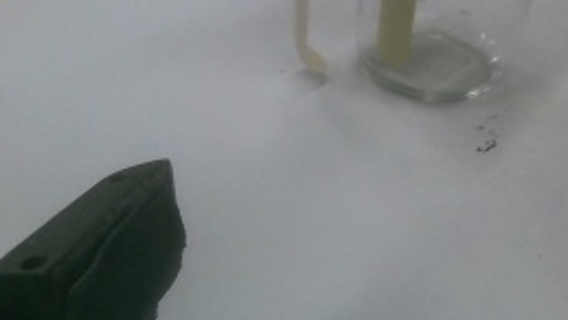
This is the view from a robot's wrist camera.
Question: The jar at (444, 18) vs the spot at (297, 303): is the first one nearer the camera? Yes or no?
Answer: No

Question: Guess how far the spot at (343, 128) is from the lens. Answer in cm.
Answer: 22.8

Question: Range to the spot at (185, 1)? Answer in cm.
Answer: 32.9

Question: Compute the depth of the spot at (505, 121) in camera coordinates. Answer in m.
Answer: 0.225

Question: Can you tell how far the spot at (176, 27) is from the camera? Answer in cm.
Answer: 30.3

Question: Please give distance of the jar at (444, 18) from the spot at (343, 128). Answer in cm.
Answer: 6.9

